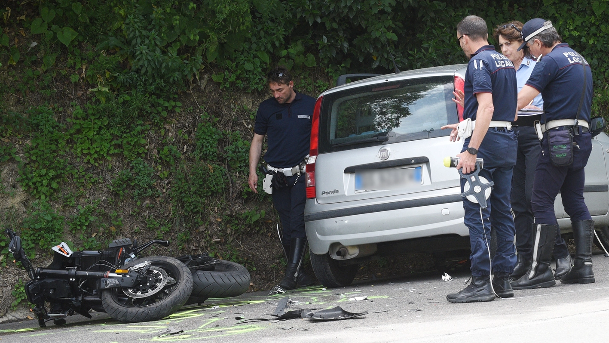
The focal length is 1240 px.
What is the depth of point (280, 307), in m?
8.922
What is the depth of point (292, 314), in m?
8.031
